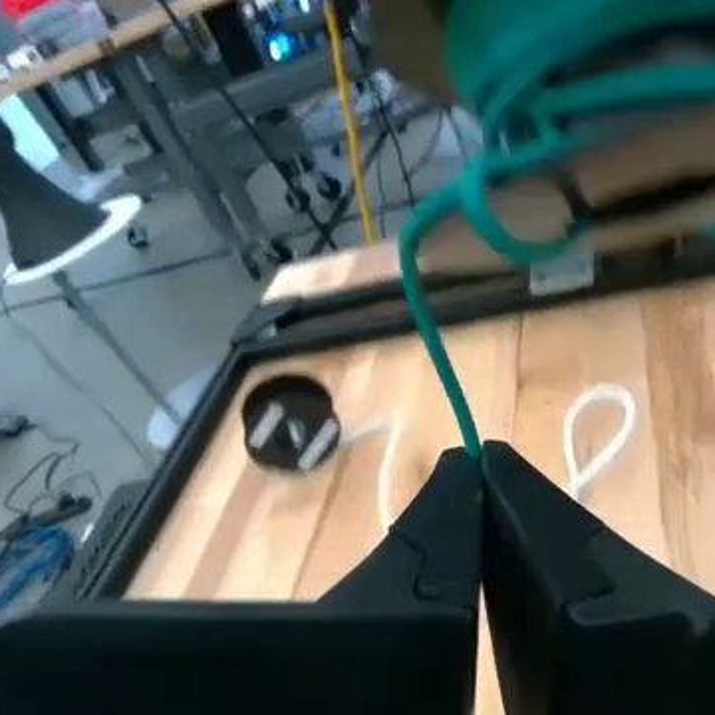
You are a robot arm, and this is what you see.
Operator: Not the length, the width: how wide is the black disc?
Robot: 2.5 inches
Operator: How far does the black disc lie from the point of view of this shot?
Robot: 17.6 inches
